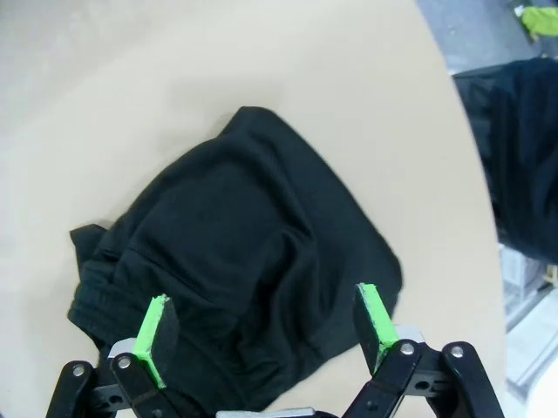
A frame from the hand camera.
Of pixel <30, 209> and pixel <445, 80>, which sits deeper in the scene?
pixel <445, 80>
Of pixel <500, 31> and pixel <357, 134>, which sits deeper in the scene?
pixel <500, 31>
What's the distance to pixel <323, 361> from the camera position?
22.6 cm
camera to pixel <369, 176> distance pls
24.1 cm
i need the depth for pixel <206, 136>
21.1 cm
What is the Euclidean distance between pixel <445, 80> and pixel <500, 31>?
173.2 cm
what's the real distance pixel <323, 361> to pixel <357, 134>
17.7 cm
